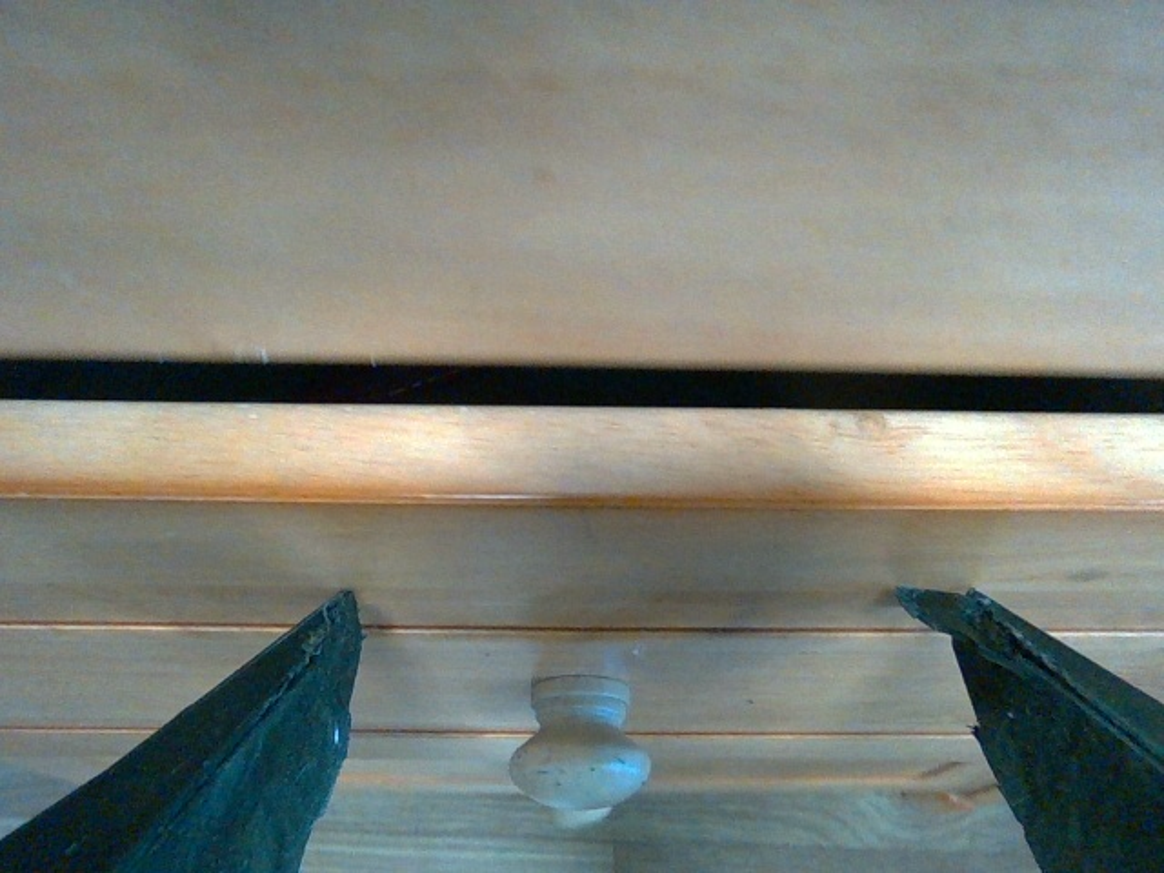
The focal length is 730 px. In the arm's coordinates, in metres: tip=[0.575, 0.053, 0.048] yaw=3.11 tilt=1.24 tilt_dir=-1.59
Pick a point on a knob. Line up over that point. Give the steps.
Knob: at (579, 746)
Going straight down, the gripper lands at: (640, 607)
Gap right in the picture ≈ -0.009 m
Gap up in the picture ≈ -0.012 m
Picture right, in the arm's axes = (cos(yaw), sin(yaw)) = (cos(3.11), sin(3.11)) = (-1.000, 0.032)
Picture up, in the arm's axes = (-sin(yaw), cos(yaw)) = (-0.032, -1.000)
Move = gap right * picture right + gap up * picture up = -0.009 * (-1.000, 0.032) + (-0.012) * (-0.032, -1.000) = (0.009, 0.012) m
Target = tip + move = (0.575, 0.053) + (0.009, 0.012) = (0.584, 0.065) m
Distance to move = sqrt(0.009^2 + 0.012^2) = 0.015 m
Lined up to begin with (within 0.02 m)? 0.015 < 0.02, so yes
